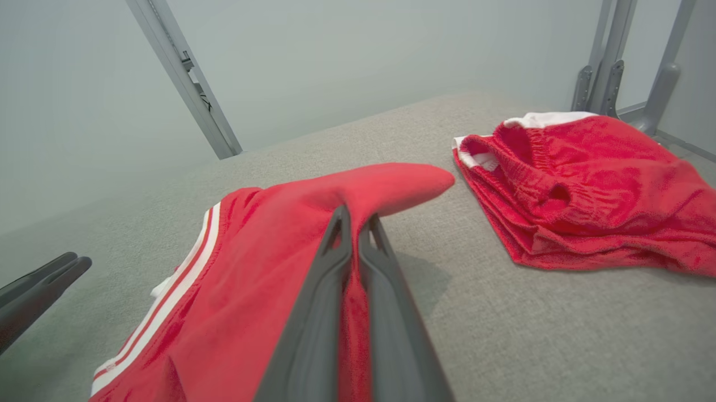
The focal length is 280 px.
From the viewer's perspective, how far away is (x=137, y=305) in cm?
21.9

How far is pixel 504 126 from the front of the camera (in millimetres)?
229

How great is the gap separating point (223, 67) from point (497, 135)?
2.057 ft

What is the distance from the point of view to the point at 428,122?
37.1 centimetres

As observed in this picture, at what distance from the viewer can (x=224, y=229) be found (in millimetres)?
233

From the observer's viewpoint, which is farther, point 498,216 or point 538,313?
point 498,216

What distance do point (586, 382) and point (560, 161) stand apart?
0.16 m

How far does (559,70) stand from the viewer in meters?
0.73

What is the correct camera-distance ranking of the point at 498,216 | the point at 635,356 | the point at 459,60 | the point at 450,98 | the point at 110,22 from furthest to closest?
1. the point at 459,60
2. the point at 110,22
3. the point at 450,98
4. the point at 498,216
5. the point at 635,356

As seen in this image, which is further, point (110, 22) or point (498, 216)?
point (110, 22)

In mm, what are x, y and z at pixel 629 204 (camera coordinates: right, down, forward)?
(170, 2, 168)

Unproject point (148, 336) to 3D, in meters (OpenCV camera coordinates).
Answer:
(-0.144, 0.093, 0.184)

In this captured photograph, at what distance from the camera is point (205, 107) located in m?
0.66

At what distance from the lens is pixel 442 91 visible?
2.381 ft

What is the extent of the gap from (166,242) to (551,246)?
33.1 centimetres

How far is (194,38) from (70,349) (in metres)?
0.61

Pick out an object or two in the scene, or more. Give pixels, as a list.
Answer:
- red garment [264, 252]

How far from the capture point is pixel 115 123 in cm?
63.2
